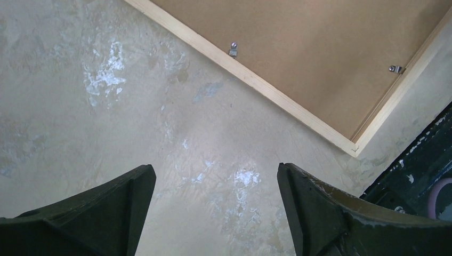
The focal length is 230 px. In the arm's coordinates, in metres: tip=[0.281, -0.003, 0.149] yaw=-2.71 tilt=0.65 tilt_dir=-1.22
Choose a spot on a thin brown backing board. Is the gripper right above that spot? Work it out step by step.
Thin brown backing board: at (321, 47)
Spot straight below the gripper: (216, 130)
Offset right in the image ≈ 0.126 m
Offset up in the image ≈ 0.099 m
Image right, in the arm's axes = (cos(yaw), sin(yaw)) = (cos(-2.71), sin(-2.71)) = (-0.908, -0.418)
Image up, in the arm's axes = (-sin(yaw), cos(yaw)) = (0.418, -0.908)
Move = offset right × image right + offset up × image up = 0.126 × (-0.908, -0.418) + 0.099 × (0.418, -0.908) = (-0.073, -0.143) m
Goal = tip + move = (0.281, -0.003) + (-0.073, -0.143) = (0.208, -0.146) m
Length of the move = √((-0.073)² + (-0.143)²) = 0.161 m
Lined up (within 0.02 m)? 0.161 ≥ 0.02, so no
